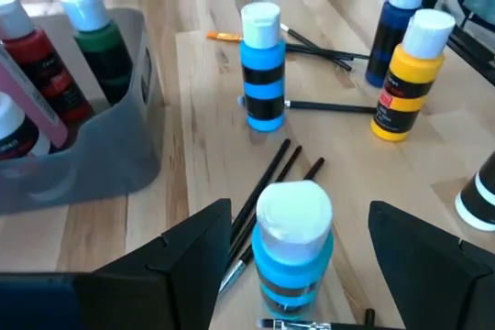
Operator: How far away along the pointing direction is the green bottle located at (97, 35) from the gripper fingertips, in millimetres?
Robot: around 145 millimetres
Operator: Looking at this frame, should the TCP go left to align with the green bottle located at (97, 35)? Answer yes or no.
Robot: yes
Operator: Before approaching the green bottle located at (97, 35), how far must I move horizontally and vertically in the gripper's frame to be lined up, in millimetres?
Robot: left: 145 millimetres and up: 73 millimetres
